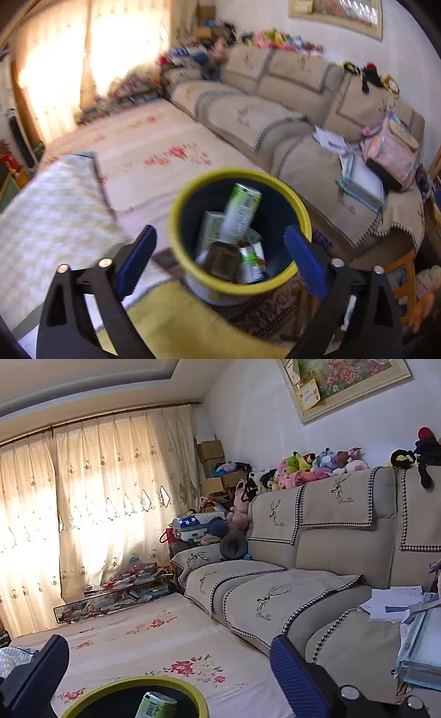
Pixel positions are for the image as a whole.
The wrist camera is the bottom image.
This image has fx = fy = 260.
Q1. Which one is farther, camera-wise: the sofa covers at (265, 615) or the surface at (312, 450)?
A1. surface at (312, 450)

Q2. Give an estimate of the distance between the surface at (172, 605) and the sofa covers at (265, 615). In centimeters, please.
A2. 129.9

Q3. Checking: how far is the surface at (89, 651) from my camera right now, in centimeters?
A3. 152.3

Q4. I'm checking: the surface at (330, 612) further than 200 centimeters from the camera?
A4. no

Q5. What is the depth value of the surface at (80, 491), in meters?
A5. 2.570

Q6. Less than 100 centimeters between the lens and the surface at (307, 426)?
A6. no

